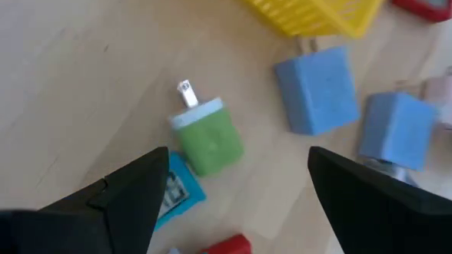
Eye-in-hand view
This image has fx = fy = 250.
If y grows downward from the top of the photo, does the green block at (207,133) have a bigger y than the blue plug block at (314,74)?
yes

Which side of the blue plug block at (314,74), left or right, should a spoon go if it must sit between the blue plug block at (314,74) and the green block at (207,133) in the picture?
left

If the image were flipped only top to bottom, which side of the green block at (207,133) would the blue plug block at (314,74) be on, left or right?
right

